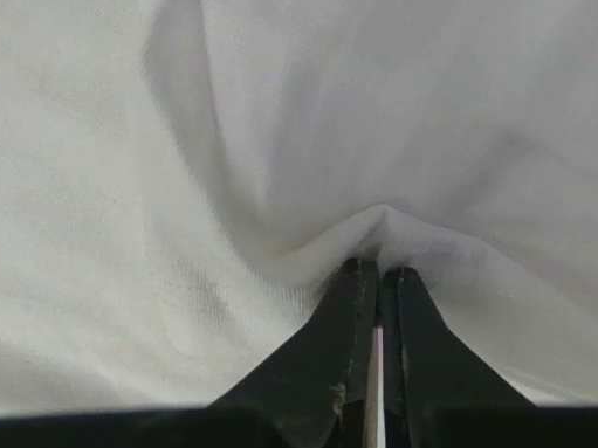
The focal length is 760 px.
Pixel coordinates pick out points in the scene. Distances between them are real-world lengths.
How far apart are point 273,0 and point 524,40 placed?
0.04 metres

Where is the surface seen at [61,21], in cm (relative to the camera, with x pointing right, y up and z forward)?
(-3.9, 3.3, 12.8)

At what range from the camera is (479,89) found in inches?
5.12

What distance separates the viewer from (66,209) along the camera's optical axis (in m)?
0.15

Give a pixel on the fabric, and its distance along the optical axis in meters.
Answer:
(403,1), 0.122 meters

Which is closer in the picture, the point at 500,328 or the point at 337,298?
the point at 337,298

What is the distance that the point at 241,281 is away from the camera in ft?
0.51

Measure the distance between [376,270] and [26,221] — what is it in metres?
0.07

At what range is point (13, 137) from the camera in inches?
5.58

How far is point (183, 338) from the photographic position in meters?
0.17

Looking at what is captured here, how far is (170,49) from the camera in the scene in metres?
0.13

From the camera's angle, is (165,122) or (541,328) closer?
(165,122)

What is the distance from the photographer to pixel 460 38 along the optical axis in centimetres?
12.5

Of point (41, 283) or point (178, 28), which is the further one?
point (41, 283)

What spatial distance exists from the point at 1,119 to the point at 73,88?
0.01 metres

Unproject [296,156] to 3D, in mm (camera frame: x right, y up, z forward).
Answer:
(0, 12, 139)

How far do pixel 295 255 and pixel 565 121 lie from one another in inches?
2.30

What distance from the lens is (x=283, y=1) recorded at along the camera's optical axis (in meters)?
0.12
